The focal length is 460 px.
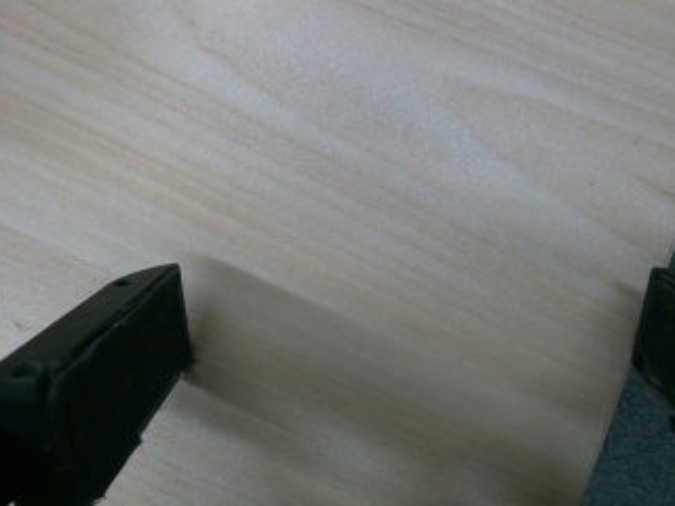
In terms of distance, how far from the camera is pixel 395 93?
0.100 metres

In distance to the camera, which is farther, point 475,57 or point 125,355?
point 475,57

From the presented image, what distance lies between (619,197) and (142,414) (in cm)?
10.1

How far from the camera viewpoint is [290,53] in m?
0.103

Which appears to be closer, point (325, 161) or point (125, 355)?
point (125, 355)

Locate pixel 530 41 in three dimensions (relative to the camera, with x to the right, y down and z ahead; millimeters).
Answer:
(43, -47, 99)

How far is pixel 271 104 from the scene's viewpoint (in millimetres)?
102

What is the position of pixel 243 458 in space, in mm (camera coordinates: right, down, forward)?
(-19, 43, 97)

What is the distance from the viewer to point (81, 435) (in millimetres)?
61

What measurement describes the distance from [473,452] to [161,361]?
0.064 metres

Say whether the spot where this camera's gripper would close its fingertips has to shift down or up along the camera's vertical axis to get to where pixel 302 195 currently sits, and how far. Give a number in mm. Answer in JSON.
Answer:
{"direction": "up", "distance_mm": 19}

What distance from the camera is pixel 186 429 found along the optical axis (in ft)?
0.324

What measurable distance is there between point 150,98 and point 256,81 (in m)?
0.024

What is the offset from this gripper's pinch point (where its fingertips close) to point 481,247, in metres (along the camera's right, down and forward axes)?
(0.014, -0.008, -0.015)

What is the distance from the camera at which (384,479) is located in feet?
0.311

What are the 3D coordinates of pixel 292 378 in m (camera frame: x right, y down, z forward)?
(-0.009, 0.027, 0.098)

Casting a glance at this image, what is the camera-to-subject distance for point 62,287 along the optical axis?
103 millimetres

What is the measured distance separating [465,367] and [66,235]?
0.091 metres

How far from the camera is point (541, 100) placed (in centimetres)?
9.8

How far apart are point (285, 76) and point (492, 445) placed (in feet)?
0.299

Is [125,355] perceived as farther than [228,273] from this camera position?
No

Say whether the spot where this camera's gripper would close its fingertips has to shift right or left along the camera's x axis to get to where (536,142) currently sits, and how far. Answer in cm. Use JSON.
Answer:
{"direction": "right", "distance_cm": 2.7}

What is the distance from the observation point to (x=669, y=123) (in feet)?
0.311

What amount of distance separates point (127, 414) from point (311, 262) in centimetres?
4.4

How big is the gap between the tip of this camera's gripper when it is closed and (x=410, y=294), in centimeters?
1.5
